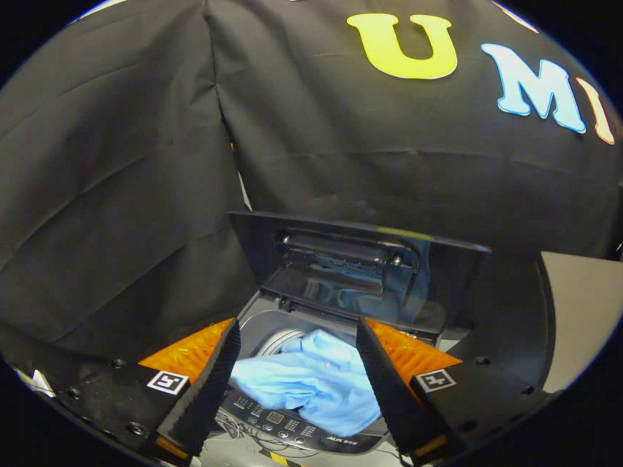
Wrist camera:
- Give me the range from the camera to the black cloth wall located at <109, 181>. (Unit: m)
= 0.387
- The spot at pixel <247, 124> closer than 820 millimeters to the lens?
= yes
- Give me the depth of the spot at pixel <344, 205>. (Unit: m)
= 0.681
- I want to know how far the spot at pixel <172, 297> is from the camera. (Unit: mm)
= 575
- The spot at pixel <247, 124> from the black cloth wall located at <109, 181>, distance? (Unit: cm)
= 43.5
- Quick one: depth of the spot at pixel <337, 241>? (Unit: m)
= 0.318
